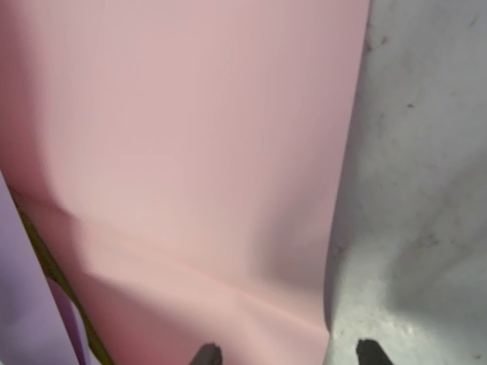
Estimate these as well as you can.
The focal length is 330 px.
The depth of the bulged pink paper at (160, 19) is 115mm.
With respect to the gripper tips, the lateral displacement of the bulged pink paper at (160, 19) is 42mm to the left.
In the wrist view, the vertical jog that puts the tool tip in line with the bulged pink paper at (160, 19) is 81mm up.
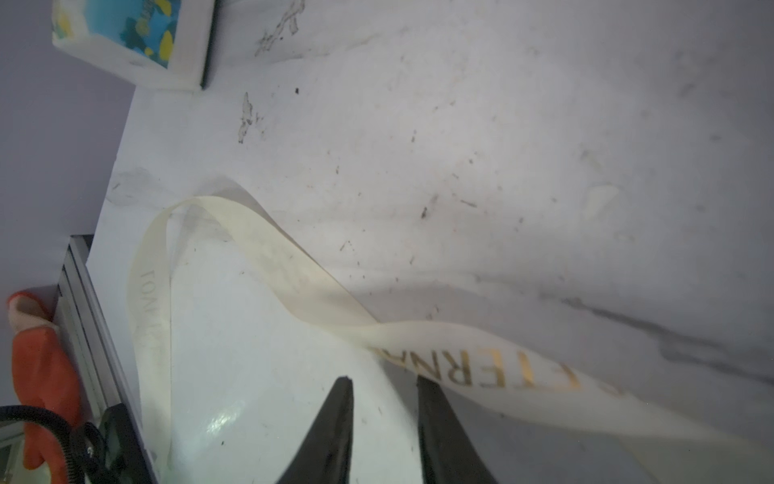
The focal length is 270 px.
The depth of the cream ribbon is 81mm.
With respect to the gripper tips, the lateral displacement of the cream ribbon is 52mm to the right.
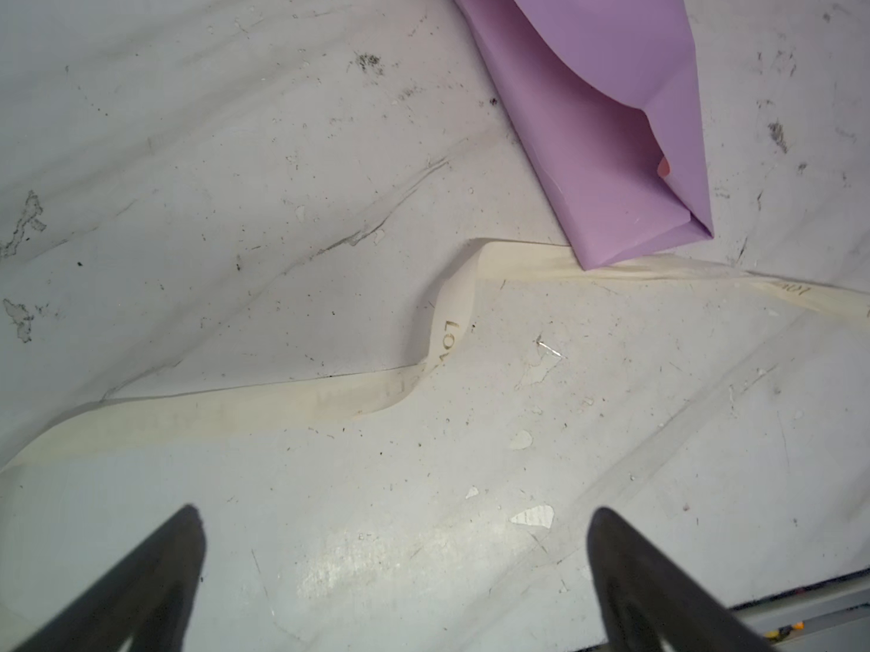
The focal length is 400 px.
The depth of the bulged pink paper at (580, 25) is 256mm.
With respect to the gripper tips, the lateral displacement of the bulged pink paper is 121mm to the right.
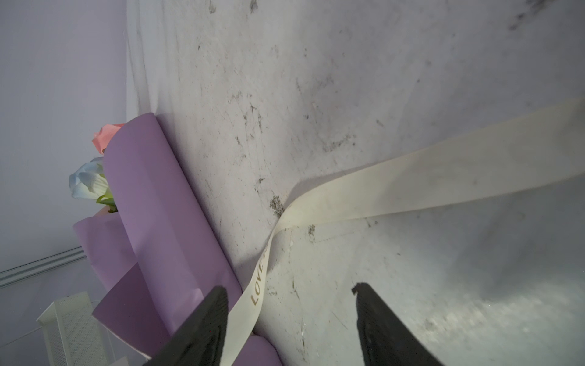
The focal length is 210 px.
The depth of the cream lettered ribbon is 74mm.
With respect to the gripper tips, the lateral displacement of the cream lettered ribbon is 87mm to the right.
